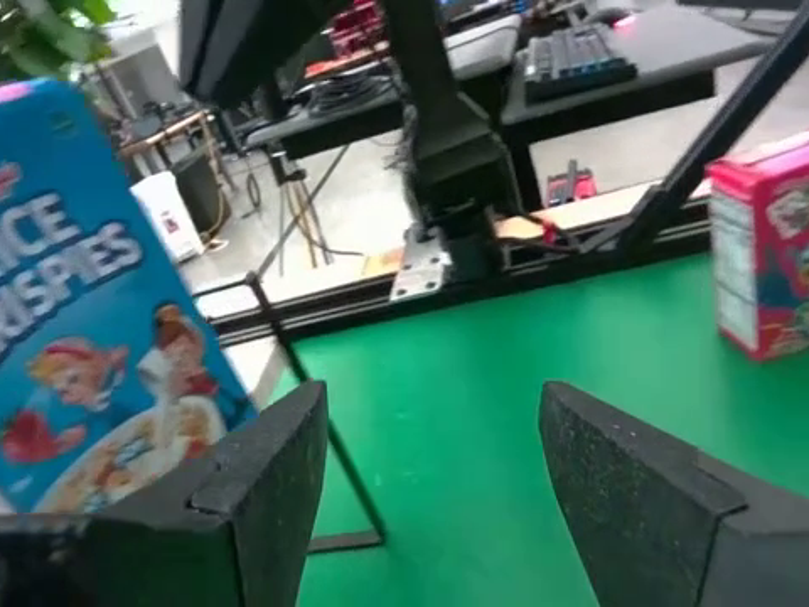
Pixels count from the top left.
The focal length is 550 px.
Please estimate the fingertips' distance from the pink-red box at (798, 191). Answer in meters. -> 0.282 meters
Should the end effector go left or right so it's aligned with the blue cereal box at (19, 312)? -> left
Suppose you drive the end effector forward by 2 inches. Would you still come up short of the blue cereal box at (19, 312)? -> no
